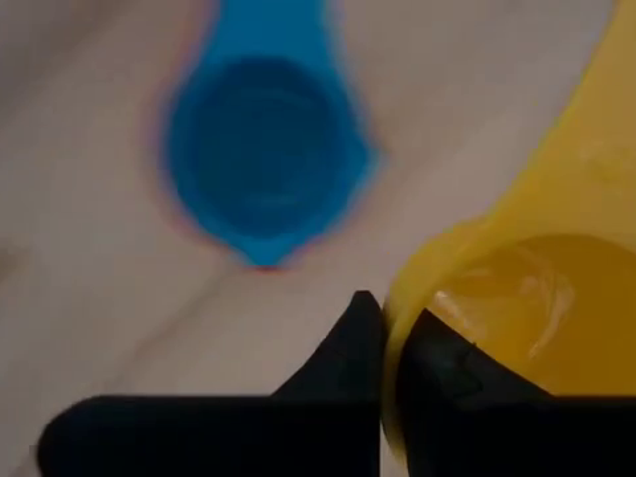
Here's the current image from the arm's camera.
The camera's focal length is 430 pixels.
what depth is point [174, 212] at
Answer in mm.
Maybe 221 mm.

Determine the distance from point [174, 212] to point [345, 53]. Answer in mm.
Just about 116 mm.

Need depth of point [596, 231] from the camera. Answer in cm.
Somewhere near 8.1 cm.

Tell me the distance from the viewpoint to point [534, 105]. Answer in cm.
Its depth is about 23.2 cm.

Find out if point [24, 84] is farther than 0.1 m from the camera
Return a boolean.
true

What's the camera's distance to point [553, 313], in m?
Around 0.109 m.

